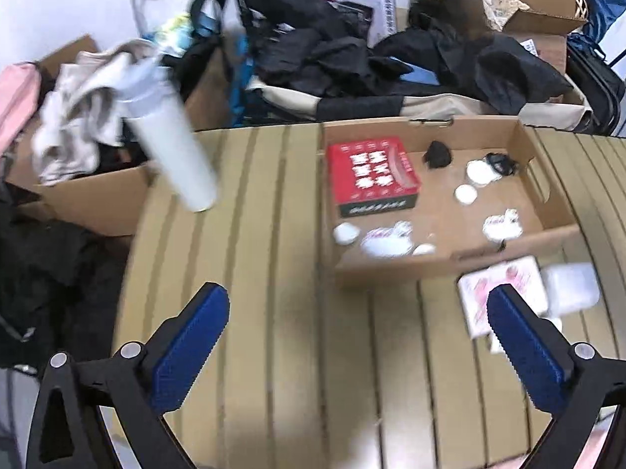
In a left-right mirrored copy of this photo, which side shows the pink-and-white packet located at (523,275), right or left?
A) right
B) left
B) left
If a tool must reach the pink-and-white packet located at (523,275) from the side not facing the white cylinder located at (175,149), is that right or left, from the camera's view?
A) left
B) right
B) right
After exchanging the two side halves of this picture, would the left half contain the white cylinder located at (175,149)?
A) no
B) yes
A) no
